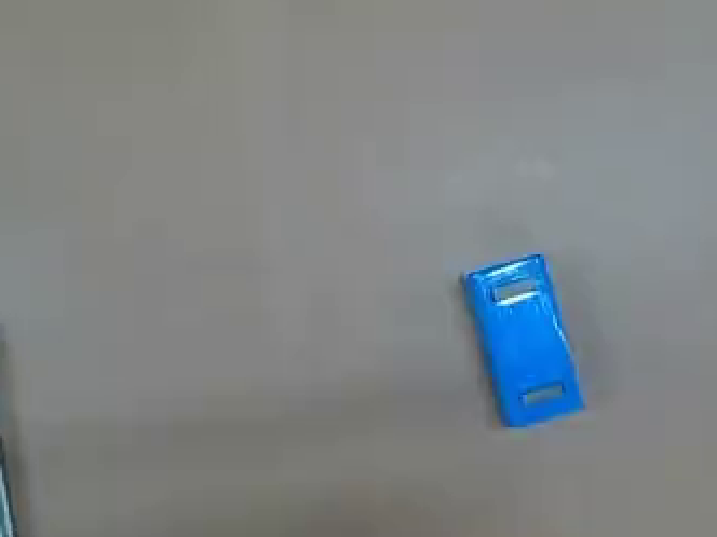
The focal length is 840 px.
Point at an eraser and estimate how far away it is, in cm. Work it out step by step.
Position in the image: (523, 341)
Endpoints: (502, 264), (546, 422)
Apparent span = √((546 − 502)² + (422 − 264)²) = 164 px
Actual span ≈ 10.8 cm
Distance = focal length × actual span / apparent span = 840 × 10.8 / 164 = 55.3 cm
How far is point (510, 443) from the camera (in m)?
0.590
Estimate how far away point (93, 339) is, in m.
0.579
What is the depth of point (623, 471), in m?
0.593
